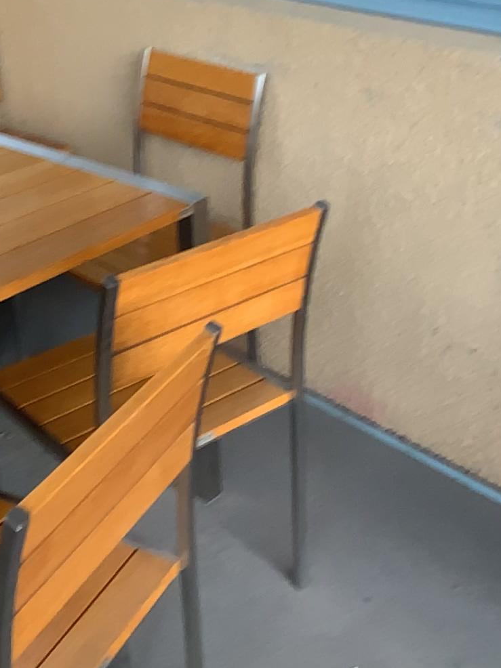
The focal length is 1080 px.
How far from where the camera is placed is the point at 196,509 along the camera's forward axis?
8.20ft

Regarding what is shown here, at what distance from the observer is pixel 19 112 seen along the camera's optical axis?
3477 millimetres

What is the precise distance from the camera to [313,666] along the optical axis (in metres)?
2.08

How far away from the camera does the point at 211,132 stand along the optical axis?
8.79 ft

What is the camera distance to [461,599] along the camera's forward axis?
2.22 metres

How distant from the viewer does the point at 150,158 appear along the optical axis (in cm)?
292

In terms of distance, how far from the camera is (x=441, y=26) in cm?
222

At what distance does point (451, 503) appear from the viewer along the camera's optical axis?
2482mm

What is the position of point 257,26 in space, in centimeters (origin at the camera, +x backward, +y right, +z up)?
(-255, 2, 74)

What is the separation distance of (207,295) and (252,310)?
0.14 m

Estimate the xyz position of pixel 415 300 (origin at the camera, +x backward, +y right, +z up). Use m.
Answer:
(-2.48, 0.38, 0.08)

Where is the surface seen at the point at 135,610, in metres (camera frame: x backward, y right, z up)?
(-1.64, -0.17, -0.40)

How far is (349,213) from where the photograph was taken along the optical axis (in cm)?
252
